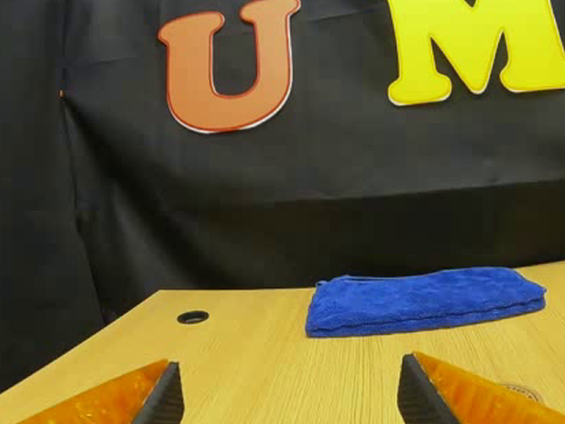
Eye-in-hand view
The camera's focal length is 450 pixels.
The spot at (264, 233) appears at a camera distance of 79.0 centimeters.
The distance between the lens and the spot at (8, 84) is 75.8 centimeters.
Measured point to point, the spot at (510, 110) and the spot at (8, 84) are 97.1 centimeters apart.
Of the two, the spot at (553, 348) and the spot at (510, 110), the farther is the spot at (510, 110).
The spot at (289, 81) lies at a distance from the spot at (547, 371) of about 65.3 centimeters.
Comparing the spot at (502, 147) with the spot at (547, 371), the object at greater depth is the spot at (502, 147).
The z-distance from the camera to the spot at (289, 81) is 75.2 centimeters.
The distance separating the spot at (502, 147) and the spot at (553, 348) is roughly 38.1 centimeters.
